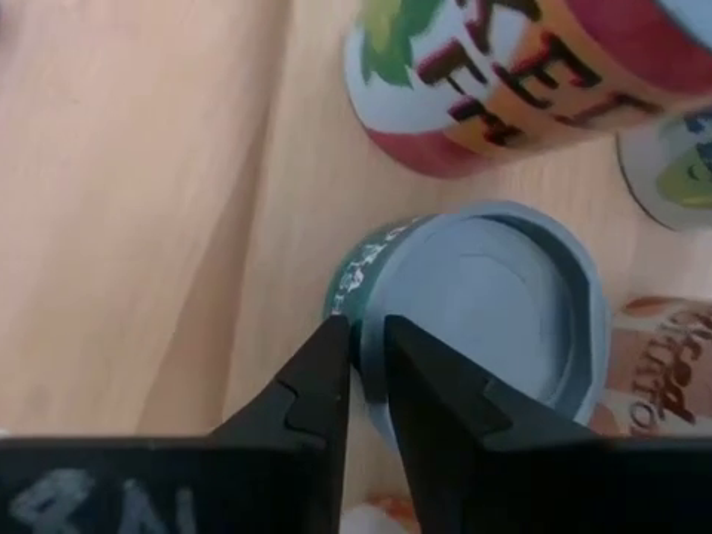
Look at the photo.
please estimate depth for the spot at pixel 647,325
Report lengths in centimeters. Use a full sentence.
Looking through the camera, the spot at pixel 647,325 is about 15 cm away.

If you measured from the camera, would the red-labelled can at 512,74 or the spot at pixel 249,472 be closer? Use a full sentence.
Out of the red-labelled can at 512,74 and the spot at pixel 249,472, closest to the camera is the spot at pixel 249,472.

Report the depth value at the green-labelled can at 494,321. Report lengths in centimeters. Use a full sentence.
The green-labelled can at 494,321 is at a depth of 13 cm.

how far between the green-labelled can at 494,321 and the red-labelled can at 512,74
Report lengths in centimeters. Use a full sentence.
The distance from the green-labelled can at 494,321 to the red-labelled can at 512,74 is 7 cm.

